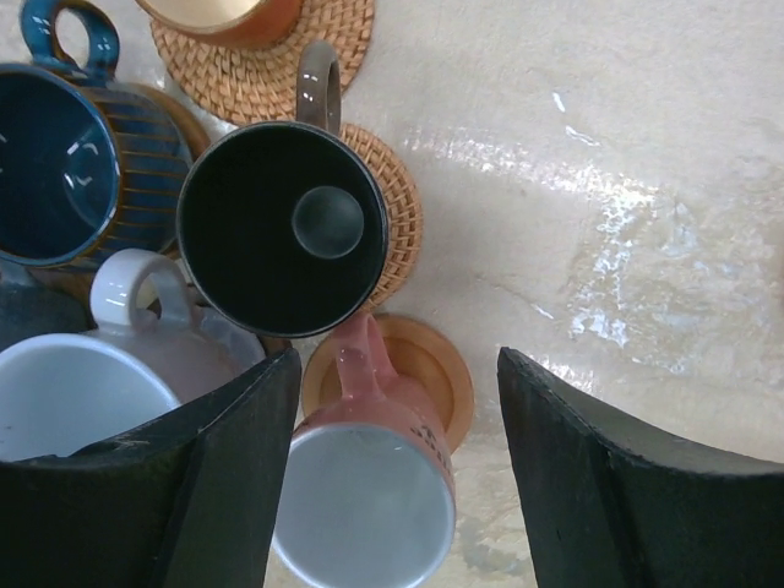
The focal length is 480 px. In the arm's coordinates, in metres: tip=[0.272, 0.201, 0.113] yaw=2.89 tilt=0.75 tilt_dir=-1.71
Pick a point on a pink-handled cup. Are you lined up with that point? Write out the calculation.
Pink-handled cup: pixel (365, 511)
Spot straight below the gripper: (419, 312)
Offset right in the image ≈ -0.012 m
Offset up in the image ≈ -0.057 m
Image right, in the arm's axes = (cos(yaw), sin(yaw)) = (cos(2.89), sin(2.89)) = (-0.969, 0.249)
Image up, in the arm's axes = (-sin(yaw), cos(yaw)) = (-0.249, -0.969)
Move = offset right * image right + offset up * image up = -0.012 * (-0.969, 0.249) + (-0.057) * (-0.249, -0.969) = (0.026, 0.052) m
New position = tip + move = (0.272, 0.201) + (0.026, 0.052) = (0.298, 0.253) m
Distance to move = sqrt(0.026^2 + 0.052^2) = 0.058 m
Lined up (within 0.02 m)? 0.058 >= 0.02, so no
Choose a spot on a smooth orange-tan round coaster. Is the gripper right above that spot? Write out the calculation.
Smooth orange-tan round coaster: pixel (423, 354)
Spot straight below the gripper: (419, 312)
Offset right in the image ≈ 0.002 m
Offset up in the image ≈ -0.021 m
Image right, in the arm's axes = (cos(yaw), sin(yaw)) = (cos(2.89), sin(2.89)) = (-0.969, 0.249)
Image up, in the arm's axes = (-sin(yaw), cos(yaw)) = (-0.249, -0.969)
Move = offset right * image right + offset up * image up = 0.002 * (-0.969, 0.249) + (-0.021) * (-0.249, -0.969) = (0.003, 0.021) m
New position = tip + move = (0.272, 0.201) + (0.003, 0.021) = (0.275, 0.222) m
Distance to move = sqrt(0.003^2 + 0.021^2) = 0.021 m
Lined up (within 0.02 m)? 0.021 >= 0.02, so no
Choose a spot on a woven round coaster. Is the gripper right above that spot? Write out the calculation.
Woven round coaster: pixel (243, 86)
Spot straight below the gripper: (419, 312)
Offset right in the image ≈ -0.084 m
Offset up in the image ≈ 0.109 m
Image right, in the arm's axes = (cos(yaw), sin(yaw)) = (cos(2.89), sin(2.89)) = (-0.969, 0.249)
Image up, in the arm's axes = (-sin(yaw), cos(yaw)) = (-0.249, -0.969)
Move = offset right * image right + offset up * image up = -0.084 * (-0.969, 0.249) + 0.109 * (-0.249, -0.969) = (0.054, -0.127) m
New position = tip + move = (0.272, 0.201) + (0.054, -0.127) = (0.326, 0.074) m
Distance to move = sqrt(0.054^2 + (-0.127)^2) = 0.138 m
Lined up (within 0.02 m)? 0.138 >= 0.02, so no
